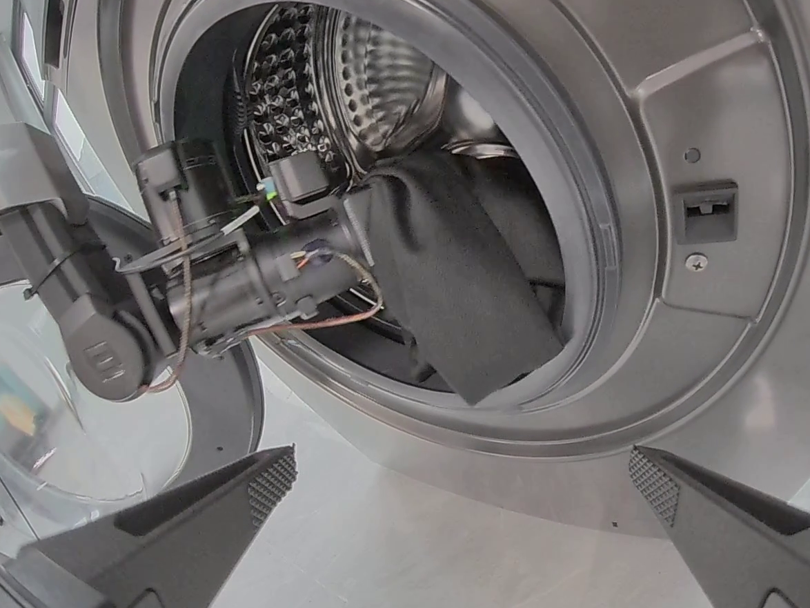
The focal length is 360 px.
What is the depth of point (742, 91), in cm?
7.6
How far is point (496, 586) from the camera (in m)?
0.346
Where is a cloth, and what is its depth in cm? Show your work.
Position in the image: (455, 283)
Edge pixels: (384, 164), (511, 382)
Size in pixels = √((511 − 384)² + (382 − 164)²) = 252 px
True size ≈ 12.6 cm
Distance from the camera = focal length × true size ÷ size in pixels = 360 × 12.6 ÷ 252 = 18.0 cm
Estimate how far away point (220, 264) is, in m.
0.172
